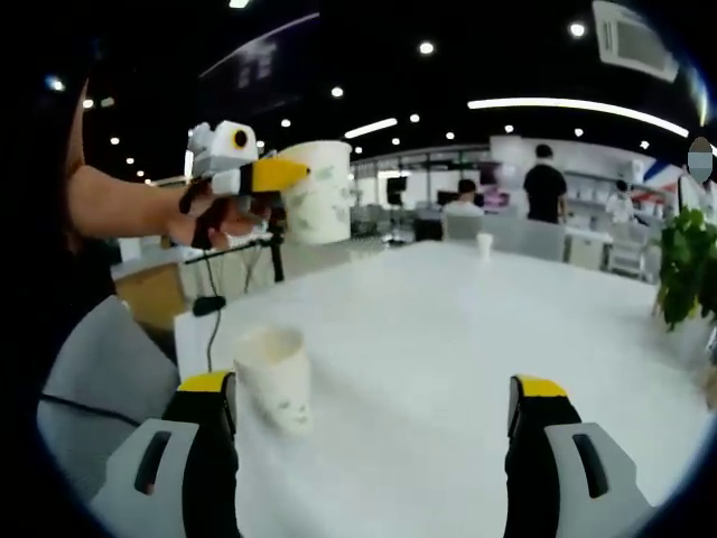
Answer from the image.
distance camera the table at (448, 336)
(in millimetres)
390 millimetres.

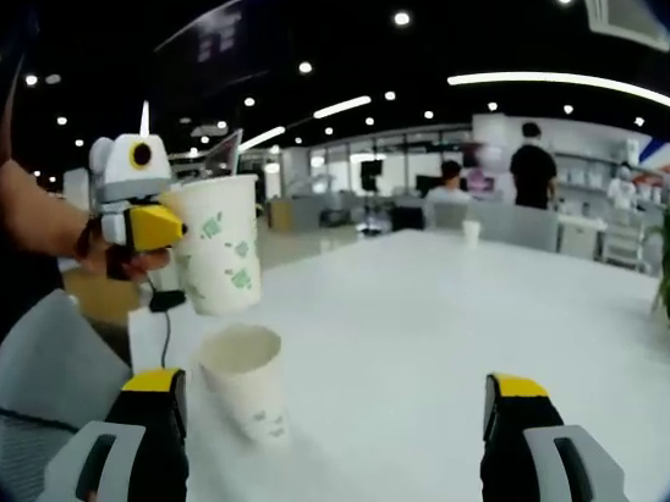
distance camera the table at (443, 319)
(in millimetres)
416 millimetres.

